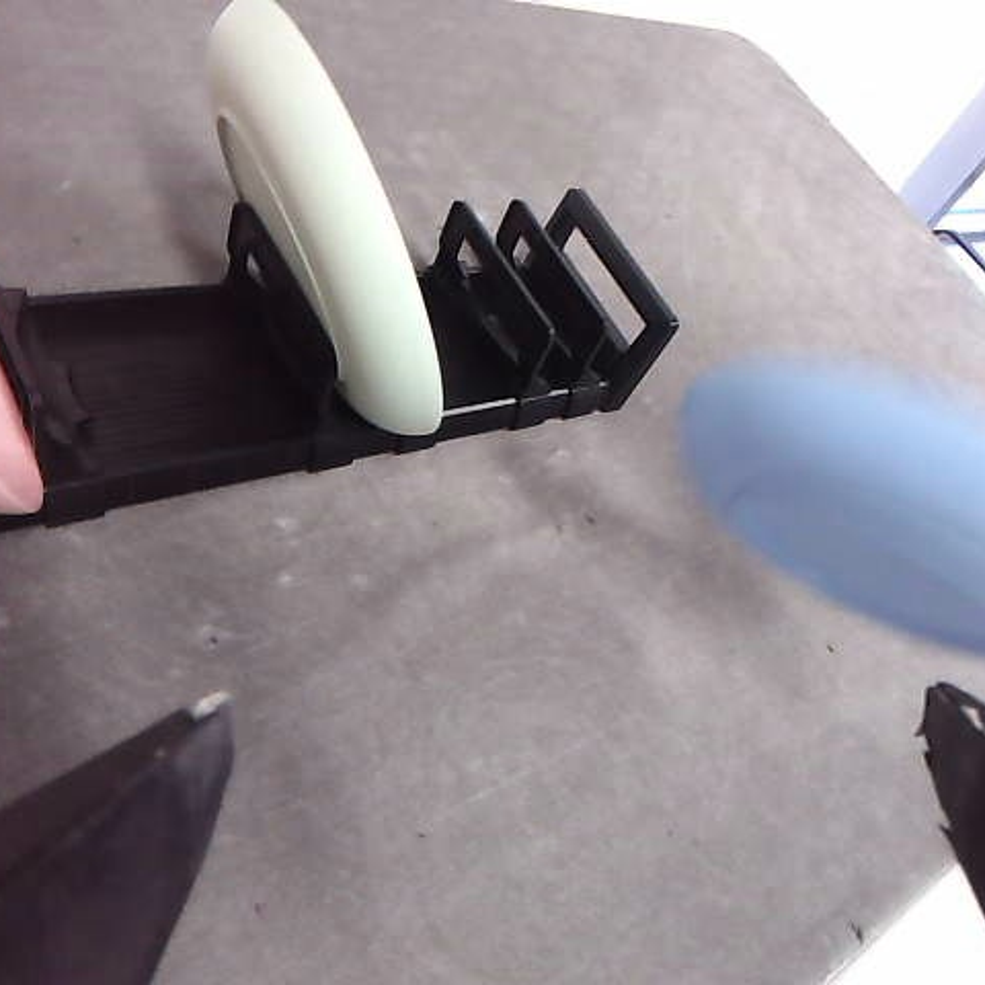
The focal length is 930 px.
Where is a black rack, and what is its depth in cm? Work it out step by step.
Location: (169, 390)
Edge pixels: (244, 206), (299, 469)
Size in the image = sqrt((299 - 244)**2 + (469 - 206)**2) = 269 px
Actual size ~ 12.8 cm
Distance = focal length * actual size / size in the image = 930 * 12.8 / 269 = 44.3 cm
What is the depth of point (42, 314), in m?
0.435
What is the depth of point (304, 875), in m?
0.358
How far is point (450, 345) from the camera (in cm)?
56.4
